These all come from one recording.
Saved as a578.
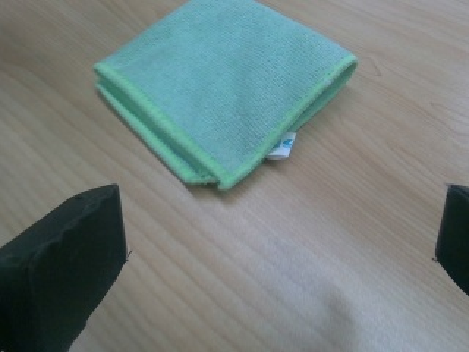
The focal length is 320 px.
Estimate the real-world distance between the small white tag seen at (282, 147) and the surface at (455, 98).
I get 5.0 inches.
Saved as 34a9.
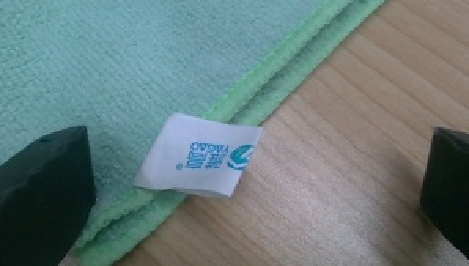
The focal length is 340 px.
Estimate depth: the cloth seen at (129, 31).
It's 4.0 inches away.
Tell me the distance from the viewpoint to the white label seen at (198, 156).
3.1 inches or so.
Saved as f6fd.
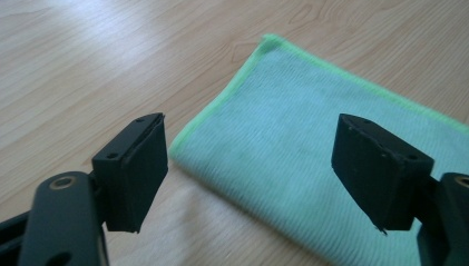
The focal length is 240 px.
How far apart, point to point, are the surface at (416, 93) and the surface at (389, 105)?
~1.0 inches
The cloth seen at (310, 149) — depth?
It's 6.0 inches away.
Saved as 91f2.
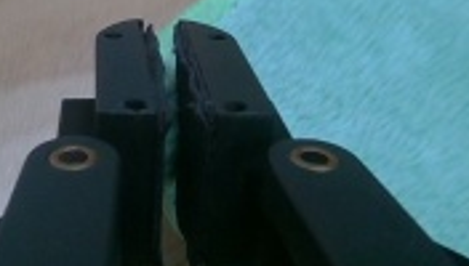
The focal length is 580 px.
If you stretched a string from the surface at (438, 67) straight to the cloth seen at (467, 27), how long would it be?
approx 0.8 inches
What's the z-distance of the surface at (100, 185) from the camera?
Looks like 2.7 inches.
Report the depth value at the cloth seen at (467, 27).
Roughly 6.6 inches.
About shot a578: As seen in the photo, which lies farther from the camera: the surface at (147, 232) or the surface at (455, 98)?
That would be the surface at (455, 98).
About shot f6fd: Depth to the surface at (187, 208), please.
About 5.4 inches from the camera.
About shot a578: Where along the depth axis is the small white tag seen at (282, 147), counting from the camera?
About 7.0 inches from the camera.
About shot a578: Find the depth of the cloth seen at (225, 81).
Close to 7.5 inches.
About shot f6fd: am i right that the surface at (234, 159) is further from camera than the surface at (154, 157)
yes
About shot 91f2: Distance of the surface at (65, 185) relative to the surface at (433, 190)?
Roughly 3.5 inches.
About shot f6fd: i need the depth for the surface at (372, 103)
Maybe 6.7 inches.
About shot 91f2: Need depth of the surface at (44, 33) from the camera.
Roughly 5.1 inches.
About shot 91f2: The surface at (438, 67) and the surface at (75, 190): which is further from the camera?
The surface at (438, 67), it's more distant.
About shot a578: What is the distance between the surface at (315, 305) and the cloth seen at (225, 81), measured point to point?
Around 5.2 inches, point to point.
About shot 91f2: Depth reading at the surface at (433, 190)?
Its depth is about 5.3 inches.
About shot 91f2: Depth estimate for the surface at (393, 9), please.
The surface at (393, 9) sits about 6.4 inches away.
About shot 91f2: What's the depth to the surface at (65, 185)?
It's 2.7 inches away.
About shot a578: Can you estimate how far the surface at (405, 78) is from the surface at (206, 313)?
Straight line: 7.8 inches.
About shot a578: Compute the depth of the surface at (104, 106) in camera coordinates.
Estimated at 8.5 inches.
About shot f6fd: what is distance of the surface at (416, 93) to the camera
Close to 6.9 inches.
